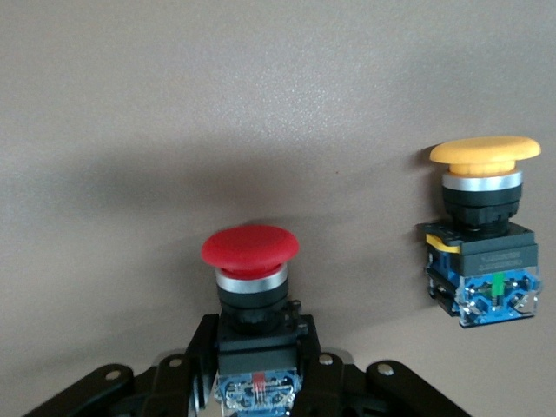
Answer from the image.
1. How far away does the red button located at (250, 252) sit from the point where this was shot? (in cm)
12.2
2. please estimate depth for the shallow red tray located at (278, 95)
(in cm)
not in this picture
3. What depth does the camera see the yellow-capped button at? (in cm)
12.8
4. Guess how far point (327, 82) is from the lens. (in cm)
14.4
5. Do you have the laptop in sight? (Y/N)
N
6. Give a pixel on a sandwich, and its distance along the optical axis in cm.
not in this picture
